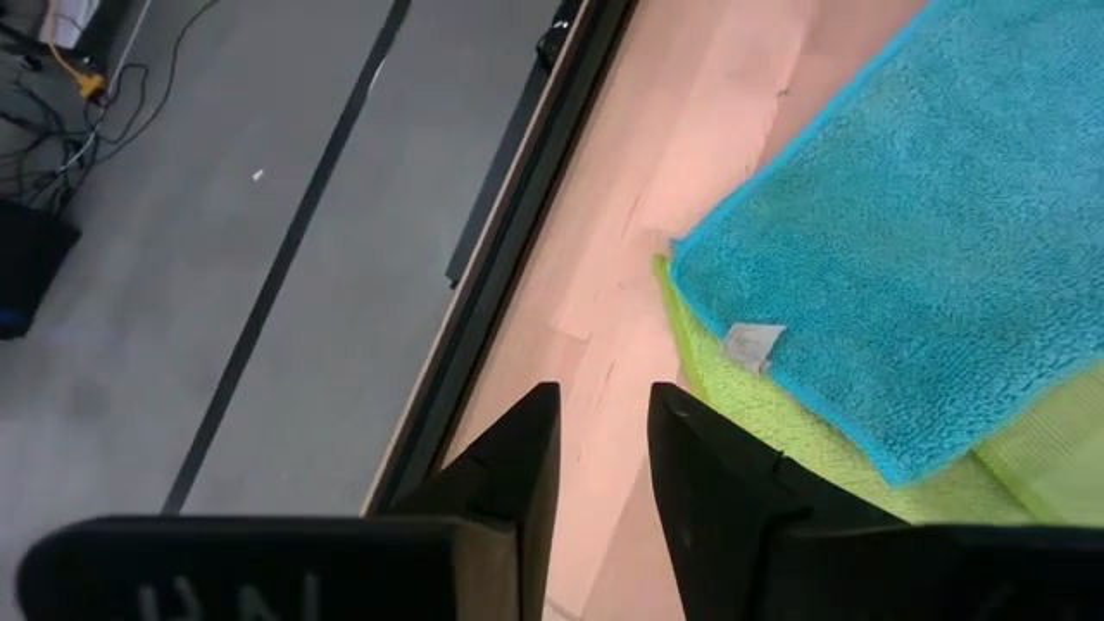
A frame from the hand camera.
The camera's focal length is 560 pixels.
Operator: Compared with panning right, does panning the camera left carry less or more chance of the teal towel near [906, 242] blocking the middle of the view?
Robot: Less.
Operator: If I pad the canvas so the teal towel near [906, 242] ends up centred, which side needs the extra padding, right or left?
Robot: Right.
